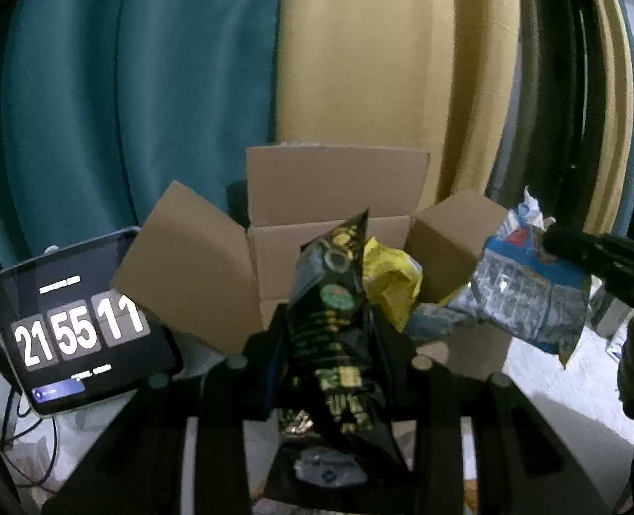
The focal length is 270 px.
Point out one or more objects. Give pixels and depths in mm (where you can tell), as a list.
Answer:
- open cardboard box (329,200): 346 mm
- tablet clock (76,335)
- yellow bag (390,282): 315 mm

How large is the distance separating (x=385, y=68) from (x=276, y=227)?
243 mm

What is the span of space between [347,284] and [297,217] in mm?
261

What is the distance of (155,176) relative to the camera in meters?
0.23

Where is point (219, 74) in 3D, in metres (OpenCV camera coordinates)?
(-0.118, -0.213, 0.247)

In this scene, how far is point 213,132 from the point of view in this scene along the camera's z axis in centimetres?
28.6

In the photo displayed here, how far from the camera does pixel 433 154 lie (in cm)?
38.7

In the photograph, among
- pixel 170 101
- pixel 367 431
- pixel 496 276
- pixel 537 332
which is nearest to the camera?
pixel 367 431

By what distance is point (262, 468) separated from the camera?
188mm

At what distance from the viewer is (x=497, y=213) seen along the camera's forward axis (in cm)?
32.3

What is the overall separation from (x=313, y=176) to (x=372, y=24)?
205mm

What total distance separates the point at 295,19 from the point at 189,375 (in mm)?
422

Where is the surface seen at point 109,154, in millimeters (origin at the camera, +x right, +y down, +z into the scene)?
(-221, -106, 206)

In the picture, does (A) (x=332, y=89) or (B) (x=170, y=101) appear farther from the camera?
(A) (x=332, y=89)

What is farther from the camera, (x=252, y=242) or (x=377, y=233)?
(x=377, y=233)

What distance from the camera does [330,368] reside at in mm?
72

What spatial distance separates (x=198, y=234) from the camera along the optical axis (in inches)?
8.39

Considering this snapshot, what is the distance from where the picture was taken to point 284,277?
14.97 inches
